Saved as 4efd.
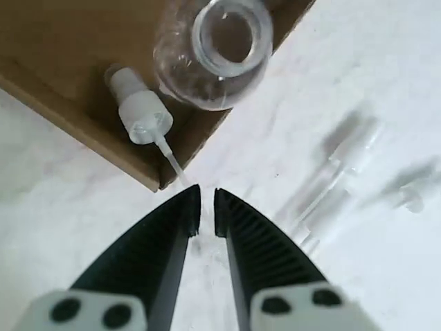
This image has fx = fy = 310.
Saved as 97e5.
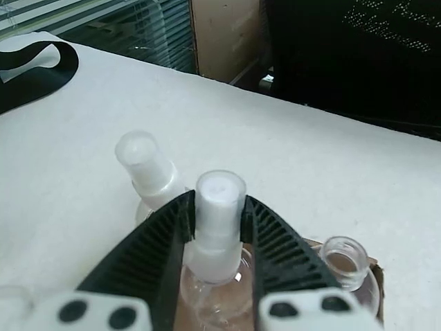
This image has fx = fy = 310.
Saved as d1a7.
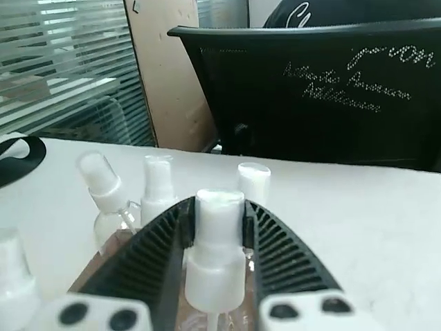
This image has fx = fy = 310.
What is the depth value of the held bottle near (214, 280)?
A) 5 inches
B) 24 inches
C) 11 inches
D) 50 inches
A

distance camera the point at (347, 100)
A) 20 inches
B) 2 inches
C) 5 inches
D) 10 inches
A

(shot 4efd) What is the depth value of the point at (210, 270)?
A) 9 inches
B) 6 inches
A

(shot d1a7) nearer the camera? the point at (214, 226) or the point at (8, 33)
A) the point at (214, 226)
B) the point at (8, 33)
A

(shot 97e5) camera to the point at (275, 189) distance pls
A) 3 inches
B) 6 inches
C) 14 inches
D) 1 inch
C

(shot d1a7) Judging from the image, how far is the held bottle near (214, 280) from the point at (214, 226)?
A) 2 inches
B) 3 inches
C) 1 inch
C

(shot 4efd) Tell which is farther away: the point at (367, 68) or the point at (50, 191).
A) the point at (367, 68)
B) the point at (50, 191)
A

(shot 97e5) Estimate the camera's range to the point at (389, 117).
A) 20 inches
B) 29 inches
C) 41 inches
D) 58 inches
A

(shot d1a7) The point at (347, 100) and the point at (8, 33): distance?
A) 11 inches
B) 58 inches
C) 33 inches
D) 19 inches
C

